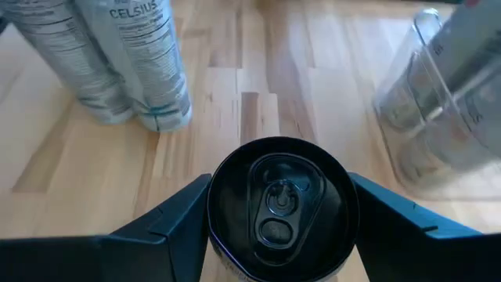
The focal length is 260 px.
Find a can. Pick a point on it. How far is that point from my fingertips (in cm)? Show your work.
Where the fingertips would meet: at (280, 185), depth ≈ 10.9 cm
Can: at (133, 27), depth ≈ 16.3 cm
Forward = object depth - fingertip depth = 16.3 - 10.9 = 5.4 cm
Right of the fingertips ≈ -8.9 cm
Down from the fingertips ≈ -9.2 cm
Straight-line distance = sqrt(forward^2 + right^2 + down^2) = sqrt(5.4^2 + (-8.9)^2 + (-9.2)^2) = 13.9 cm
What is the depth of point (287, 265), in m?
0.080
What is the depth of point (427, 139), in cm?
24.0
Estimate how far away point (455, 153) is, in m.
0.212
